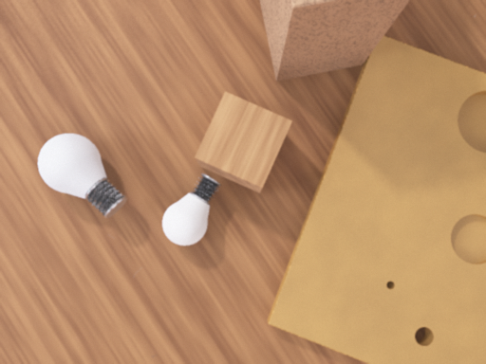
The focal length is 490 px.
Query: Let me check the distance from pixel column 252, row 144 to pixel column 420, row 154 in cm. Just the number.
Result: 10.3
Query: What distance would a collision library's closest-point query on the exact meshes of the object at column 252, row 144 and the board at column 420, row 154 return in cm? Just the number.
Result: 2.9
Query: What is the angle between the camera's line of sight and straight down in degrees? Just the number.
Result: 5
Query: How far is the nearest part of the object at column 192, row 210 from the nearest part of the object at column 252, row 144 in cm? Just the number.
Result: 0.4
